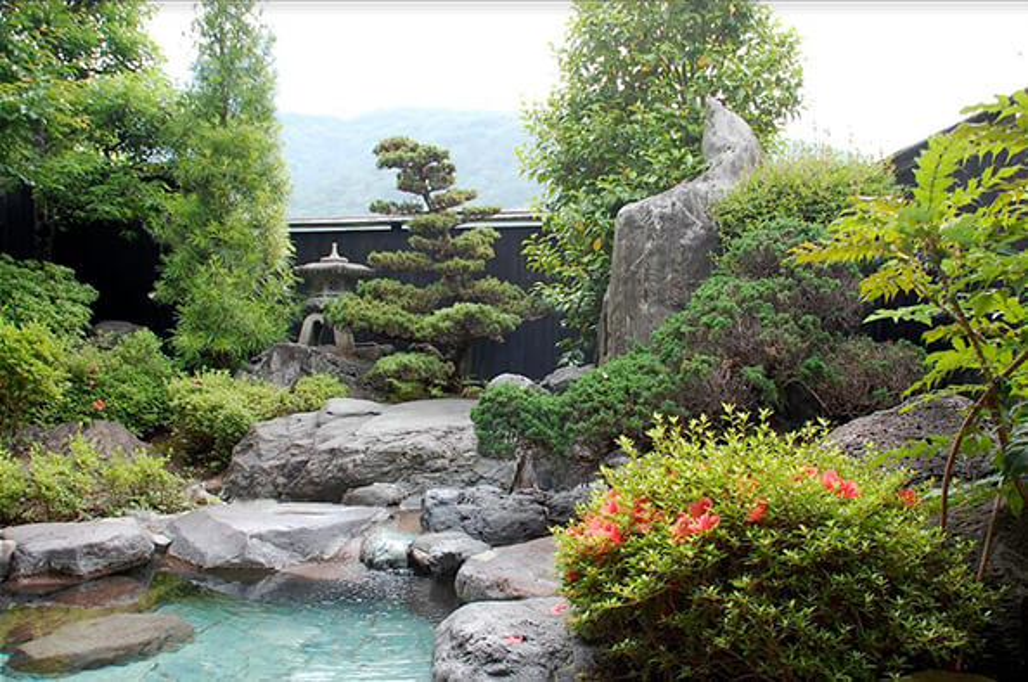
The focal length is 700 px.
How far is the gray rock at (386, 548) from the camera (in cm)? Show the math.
Edge pixels: (359, 548), (409, 548)
Physical size ≈ 34.2 cm
Size in the image = 409 - 359 = 50 px
Depth = focal length × physical size / size in the image = 700 × 34.2 / 50 = 478.8 cm
